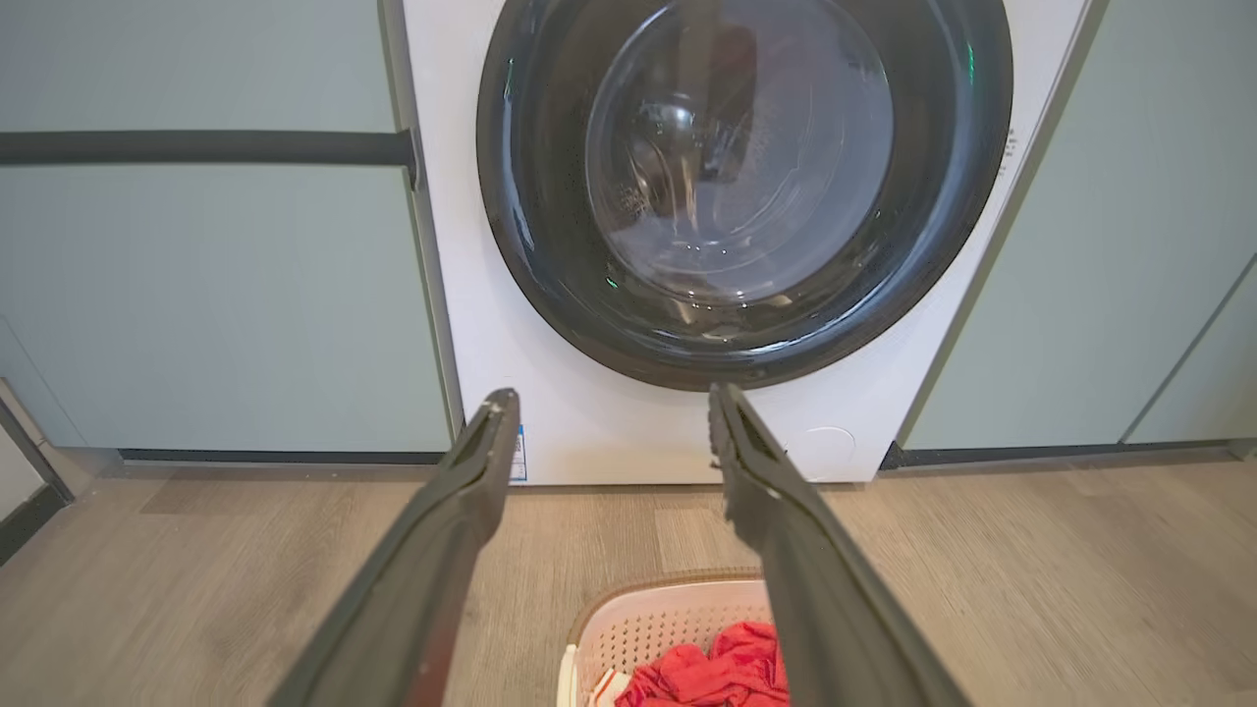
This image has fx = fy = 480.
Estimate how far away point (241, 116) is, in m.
0.419
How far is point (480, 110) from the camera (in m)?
0.398
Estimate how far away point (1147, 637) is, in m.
0.564
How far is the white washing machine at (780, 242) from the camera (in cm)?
52.0
